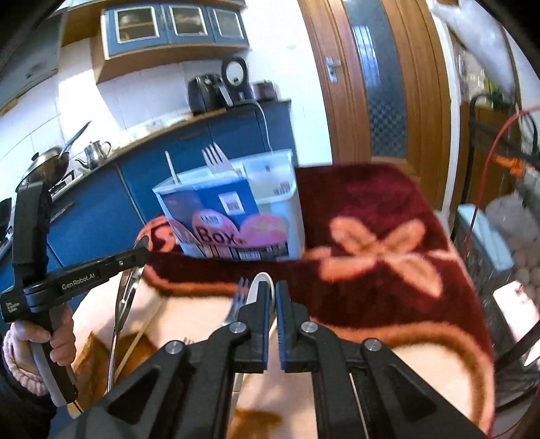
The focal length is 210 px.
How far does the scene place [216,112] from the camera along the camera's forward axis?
859mm

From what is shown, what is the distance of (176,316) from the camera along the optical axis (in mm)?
206

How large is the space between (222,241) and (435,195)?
1.49 m

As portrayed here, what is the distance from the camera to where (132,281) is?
180 mm

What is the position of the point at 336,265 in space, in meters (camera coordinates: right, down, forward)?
(0.072, 0.034, 0.219)

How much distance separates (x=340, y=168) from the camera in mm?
447

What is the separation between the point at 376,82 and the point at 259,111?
2.548ft

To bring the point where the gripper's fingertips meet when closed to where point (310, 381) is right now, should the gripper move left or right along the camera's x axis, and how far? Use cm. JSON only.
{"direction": "right", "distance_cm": 2.9}

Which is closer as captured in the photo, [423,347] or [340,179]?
[423,347]

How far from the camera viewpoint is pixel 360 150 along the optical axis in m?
1.25

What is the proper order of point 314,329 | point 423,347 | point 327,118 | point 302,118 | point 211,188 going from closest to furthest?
point 314,329 < point 423,347 < point 211,188 < point 327,118 < point 302,118

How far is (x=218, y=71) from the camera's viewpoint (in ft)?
4.17

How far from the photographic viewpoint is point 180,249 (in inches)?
13.59

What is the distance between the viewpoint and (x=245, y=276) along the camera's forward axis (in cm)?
23.8

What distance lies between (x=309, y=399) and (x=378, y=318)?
0.09m

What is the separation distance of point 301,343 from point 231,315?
0.447 ft

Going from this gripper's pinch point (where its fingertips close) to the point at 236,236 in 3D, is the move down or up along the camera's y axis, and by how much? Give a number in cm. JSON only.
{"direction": "up", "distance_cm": 3.4}

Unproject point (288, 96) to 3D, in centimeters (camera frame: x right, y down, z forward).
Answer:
(13.4, -102.1, 128.4)

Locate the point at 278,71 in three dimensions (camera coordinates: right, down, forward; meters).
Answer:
(0.056, -1.199, 1.177)

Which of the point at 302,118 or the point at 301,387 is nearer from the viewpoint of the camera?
the point at 301,387

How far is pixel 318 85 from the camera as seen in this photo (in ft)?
3.67

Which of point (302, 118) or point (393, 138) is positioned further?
point (302, 118)

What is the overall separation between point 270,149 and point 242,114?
329mm

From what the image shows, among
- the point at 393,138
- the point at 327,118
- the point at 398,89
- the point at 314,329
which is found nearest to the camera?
the point at 314,329

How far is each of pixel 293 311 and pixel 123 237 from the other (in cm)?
79.6

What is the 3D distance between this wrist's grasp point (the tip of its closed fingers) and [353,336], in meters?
0.09

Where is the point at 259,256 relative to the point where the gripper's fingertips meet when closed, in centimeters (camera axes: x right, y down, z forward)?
(-1.5, -1.0, 12.1)
